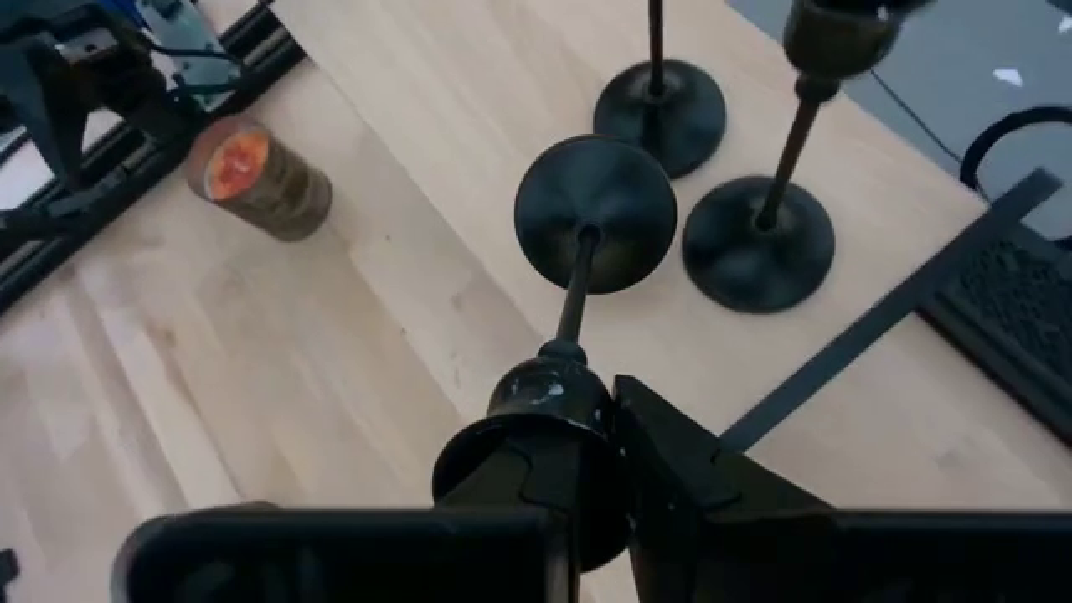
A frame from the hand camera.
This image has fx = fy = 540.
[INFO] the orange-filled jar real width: 6.8 cm.
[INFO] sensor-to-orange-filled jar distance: 41.8 cm.
